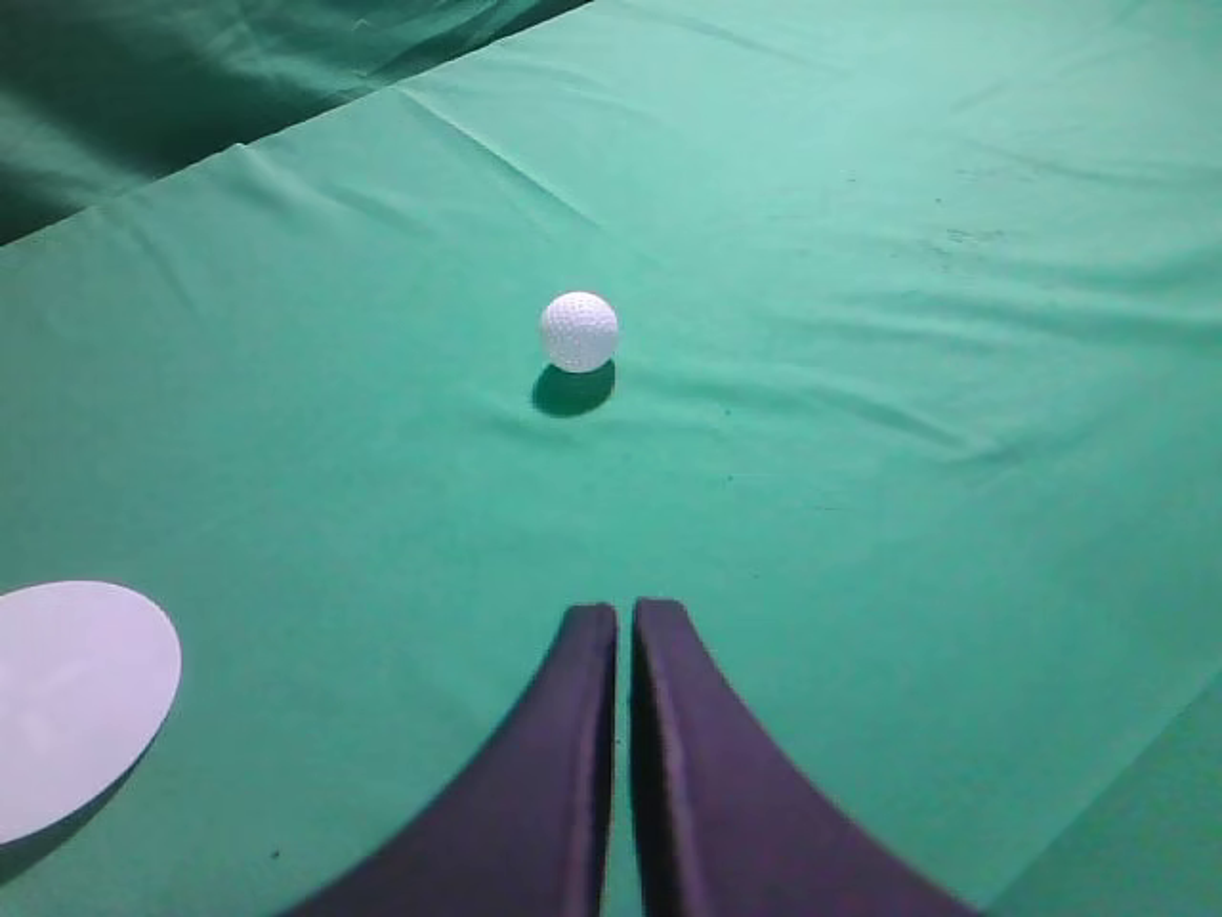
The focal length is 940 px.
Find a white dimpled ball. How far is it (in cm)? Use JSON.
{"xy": [579, 323], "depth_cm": 44.3}
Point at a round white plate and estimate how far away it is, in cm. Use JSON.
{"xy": [90, 654], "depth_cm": 38.2}
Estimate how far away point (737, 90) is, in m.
0.66
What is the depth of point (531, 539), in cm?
40.1
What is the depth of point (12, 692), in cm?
37.0
